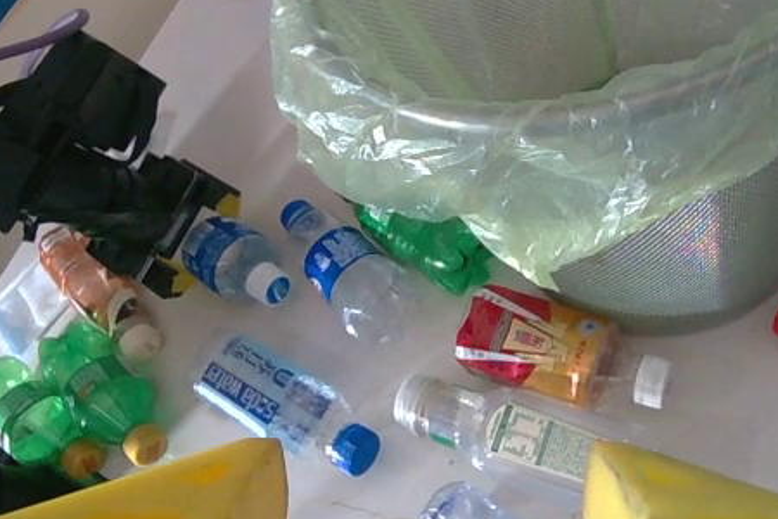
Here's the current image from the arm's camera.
| fingertip-to-bottles @ (548,438) distance | 31.6 cm |
| fingertips → the bin @ (740,230) | 27.5 cm |
